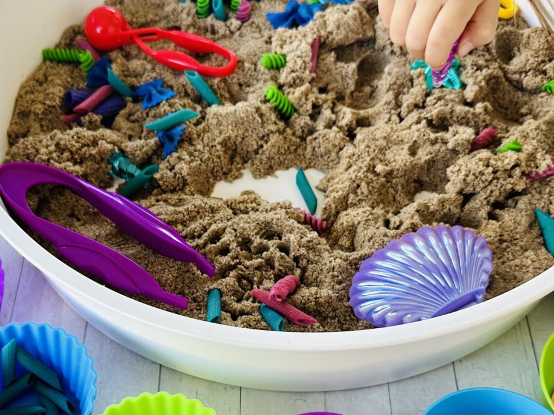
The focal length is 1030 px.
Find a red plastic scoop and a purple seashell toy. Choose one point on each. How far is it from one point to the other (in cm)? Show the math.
Red plastic scoop: pixel (122, 34), depth ≈ 76.2 cm
Purple seashell toy: pixel (422, 277), depth ≈ 62.0 cm
Difference in the image plane ≈ 26.3 cm
Depth difference = 76.2 − 62.0 = 14.2 cm
Total distance = √(difference in the image plane² + depth difference²) = √(26.3² + 14.2²) = 29.9 cm
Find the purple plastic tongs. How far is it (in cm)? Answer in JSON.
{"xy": [92, 249], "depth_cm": 62.8}
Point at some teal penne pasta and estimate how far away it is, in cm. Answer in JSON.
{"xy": [12, 414], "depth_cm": 61.6}
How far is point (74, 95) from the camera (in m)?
0.72
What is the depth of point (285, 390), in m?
0.64
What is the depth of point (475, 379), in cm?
65.1
